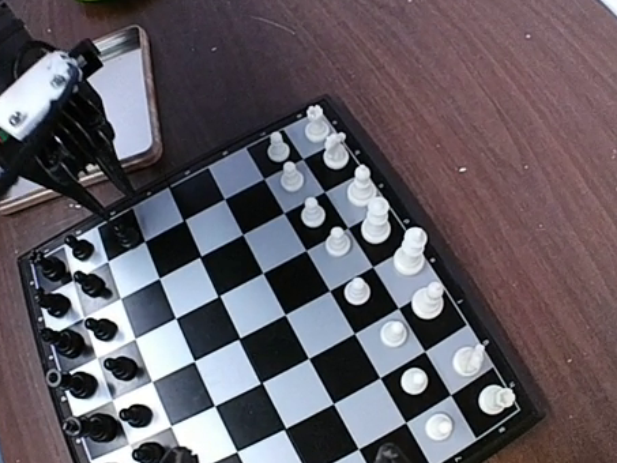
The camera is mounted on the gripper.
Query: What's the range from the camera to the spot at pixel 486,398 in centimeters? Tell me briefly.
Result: Measured from the camera, the spot at pixel 486,398 is 25.1 centimeters away.
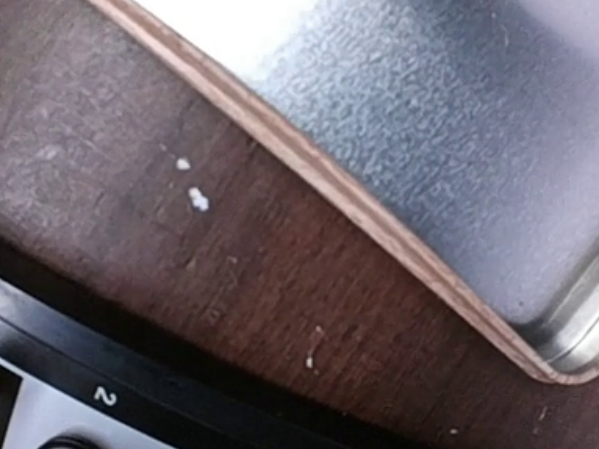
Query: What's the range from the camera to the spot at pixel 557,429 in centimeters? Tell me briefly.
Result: Measured from the camera, the spot at pixel 557,429 is 10.8 centimeters away.
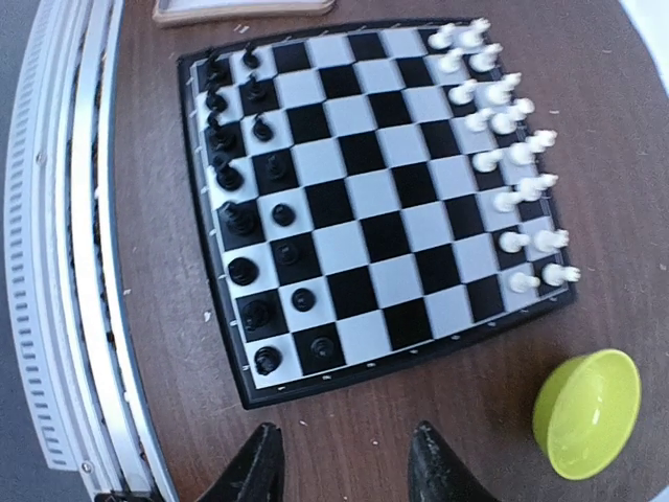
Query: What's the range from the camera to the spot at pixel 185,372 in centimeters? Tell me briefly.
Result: Measured from the camera, the spot at pixel 185,372 is 23.7 centimeters away.
